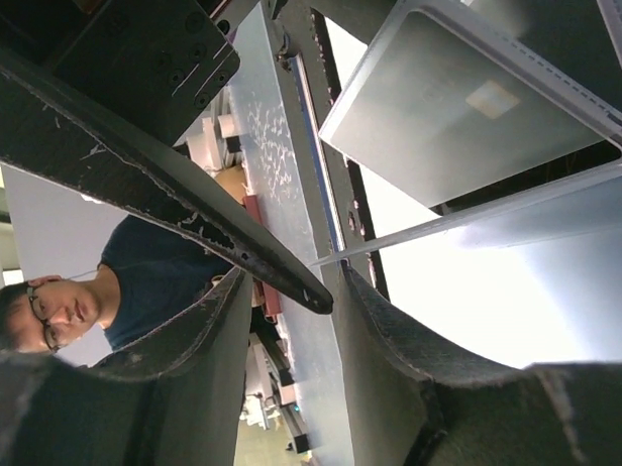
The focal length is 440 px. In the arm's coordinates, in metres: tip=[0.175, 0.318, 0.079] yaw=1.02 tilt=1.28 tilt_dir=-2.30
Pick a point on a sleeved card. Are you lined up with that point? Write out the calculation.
Sleeved card: pixel (463, 114)
Spot straight below the gripper: (470, 233)
Gap right in the picture ≈ 0.012 m
Gap up in the picture ≈ 0.060 m
Picture right, in the arm's axes = (cos(yaw), sin(yaw)) = (cos(1.02), sin(1.02)) = (0.523, 0.852)
Picture up, in the arm's axes = (-sin(yaw), cos(yaw)) = (-0.852, 0.523)
Move = gap right · picture right + gap up · picture up = 0.012 · (0.523, 0.852) + 0.060 · (-0.852, 0.523) = (-0.045, 0.042) m
Goal = tip + move = (0.175, 0.318) + (-0.045, 0.042) = (0.130, 0.360) m
Length of the move = √((-0.045)² + 0.042²) = 0.062 m
Lined up (within 0.02 m)? 0.062 ≥ 0.02, so no
